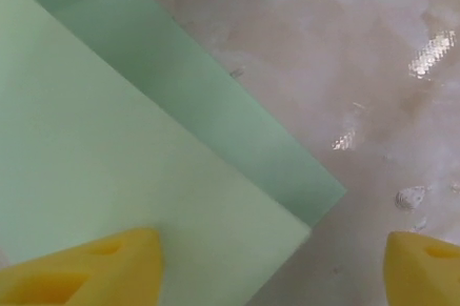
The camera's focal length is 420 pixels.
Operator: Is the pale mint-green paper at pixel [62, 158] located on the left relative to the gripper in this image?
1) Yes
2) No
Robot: 1)
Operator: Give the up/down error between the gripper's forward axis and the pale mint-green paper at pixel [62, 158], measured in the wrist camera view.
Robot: Up: 0.016 meters.
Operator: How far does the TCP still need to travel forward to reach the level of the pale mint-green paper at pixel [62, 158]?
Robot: 0.012 meters.
